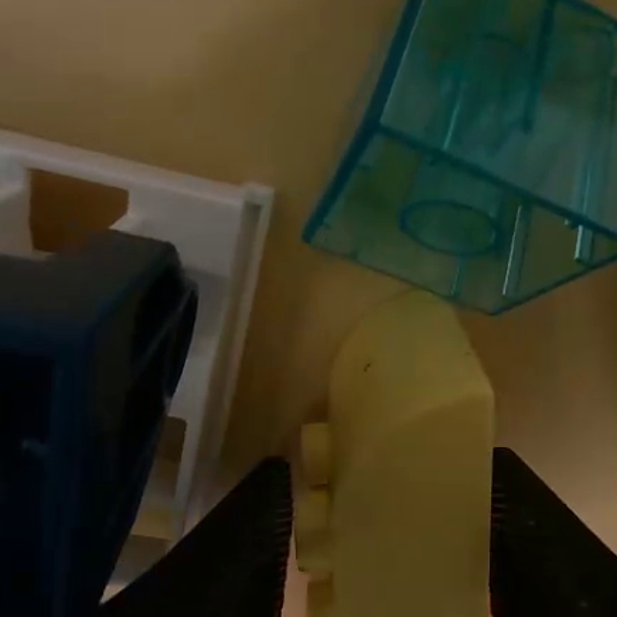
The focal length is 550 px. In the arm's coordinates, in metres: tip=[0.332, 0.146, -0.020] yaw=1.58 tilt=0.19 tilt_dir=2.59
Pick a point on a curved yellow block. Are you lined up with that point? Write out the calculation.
Curved yellow block: at (411, 446)
Where the gripper would land: (390, 483)
Gap right in the picture ≈ 0.000 m
Gap up in the picture ≈ 0.022 m
Picture right, in the arm's axes = (cos(yaw), sin(yaw)) = (cos(1.58), sin(1.58)) = (-0.009, 1.000)
Picture up, in the arm's axes = (-sin(yaw), cos(yaw)) = (-1.000, -0.009)
Move = gap right × picture right + gap up × picture up = 0.000 × (-0.009, 1.000) + 0.022 × (-1.000, -0.009) = (-0.022, 0.000) m
New position = tip + move = (0.332, 0.146) + (-0.022, 0.000) = (0.310, 0.146) m
Distance to move = √((-0.022)² + 0.000²) = 0.022 m
Lined up (within 0.02 m)? 0.022 ≥ 0.02, so no
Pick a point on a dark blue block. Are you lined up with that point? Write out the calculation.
Dark blue block: at (6, 405)
Where the gripper would land: (390, 483)
Gap right in the picture ≈ -0.034 m
Gap up in the picture ≈ 0.039 m
Picture right, in the arm's axes = (cos(yaw), sin(yaw)) = (cos(1.58), sin(1.58)) = (-0.009, 1.000)
Picture up, in the arm's axes = (-sin(yaw), cos(yaw)) = (-1.000, -0.009)
Move = gap right × picture right + gap up × picture up = -0.034 × (-0.009, 1.000) + 0.039 × (-1.000, -0.009) = (-0.039, -0.034) m
New position = tip + move = (0.332, 0.146) + (-0.039, -0.034) = (0.293, 0.112) m
Distance to move = √((-0.039)² + (-0.034)²) = 0.052 m
Lined up (within 0.02 m)? 0.052 ≥ 0.02, so no
